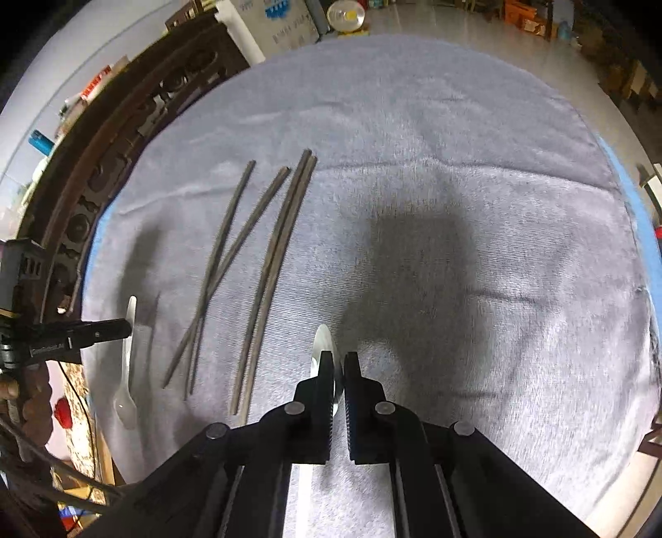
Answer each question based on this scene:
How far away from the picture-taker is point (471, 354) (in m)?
0.143

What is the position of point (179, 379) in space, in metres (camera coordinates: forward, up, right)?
(0.197, -0.083, -0.147)

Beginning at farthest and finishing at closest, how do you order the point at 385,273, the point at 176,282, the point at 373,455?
the point at 176,282 → the point at 385,273 → the point at 373,455

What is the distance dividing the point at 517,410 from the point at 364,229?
0.563 feet

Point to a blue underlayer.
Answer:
(645,232)

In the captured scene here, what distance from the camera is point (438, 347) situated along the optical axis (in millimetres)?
150

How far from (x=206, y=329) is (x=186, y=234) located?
0.381 ft

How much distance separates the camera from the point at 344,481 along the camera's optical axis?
5.57 inches

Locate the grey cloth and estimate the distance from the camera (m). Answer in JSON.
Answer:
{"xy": [455, 164], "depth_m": 0.178}

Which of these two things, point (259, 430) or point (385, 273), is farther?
point (385, 273)

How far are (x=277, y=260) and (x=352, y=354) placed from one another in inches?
4.32

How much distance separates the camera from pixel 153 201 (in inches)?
11.27

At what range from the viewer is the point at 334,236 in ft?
0.622

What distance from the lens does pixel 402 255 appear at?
6.76 inches

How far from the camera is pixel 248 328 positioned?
0.189 meters

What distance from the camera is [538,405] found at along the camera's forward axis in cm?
11.8

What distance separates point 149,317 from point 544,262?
376 mm

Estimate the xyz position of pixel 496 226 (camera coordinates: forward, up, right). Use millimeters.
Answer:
(157, 49, 119)

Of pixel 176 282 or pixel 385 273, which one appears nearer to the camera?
pixel 385 273
